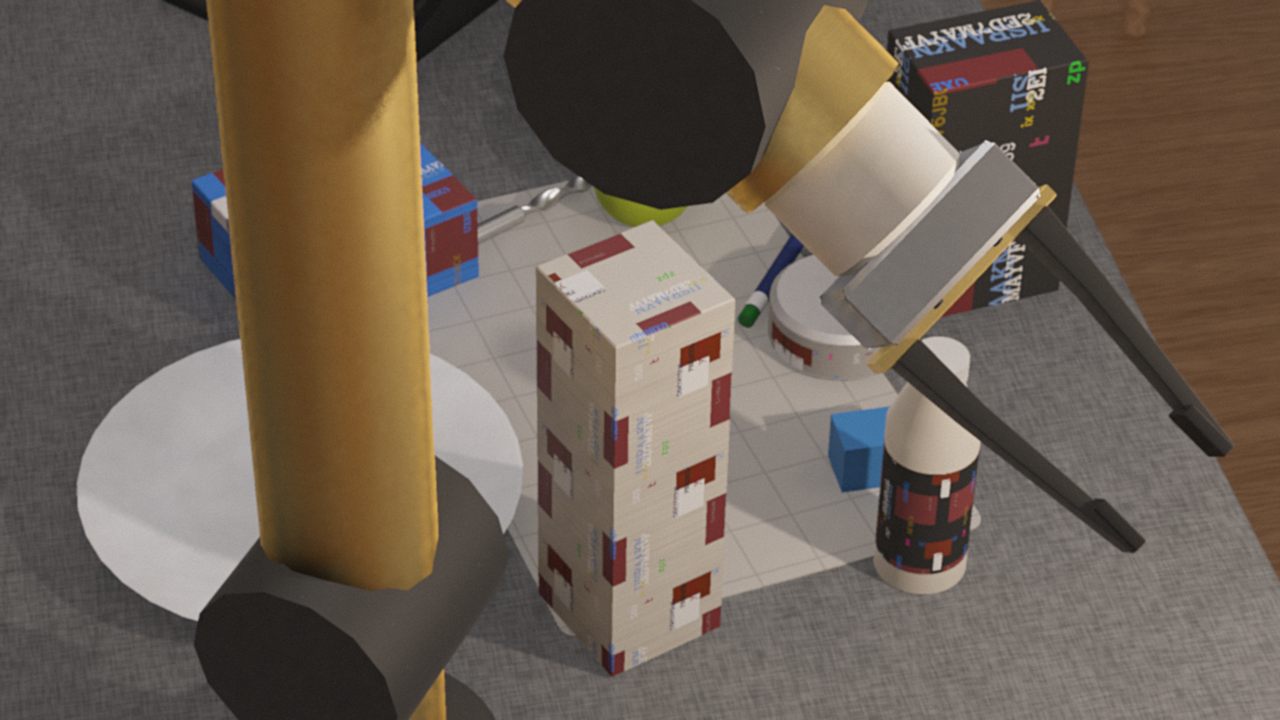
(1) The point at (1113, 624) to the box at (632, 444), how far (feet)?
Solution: About 1 ft, straight-line.
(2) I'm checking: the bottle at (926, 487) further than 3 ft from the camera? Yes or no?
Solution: Yes.
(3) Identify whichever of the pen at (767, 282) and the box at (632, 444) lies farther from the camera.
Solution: That would be the pen.
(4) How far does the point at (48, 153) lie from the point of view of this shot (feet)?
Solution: Looks like 7 ft.
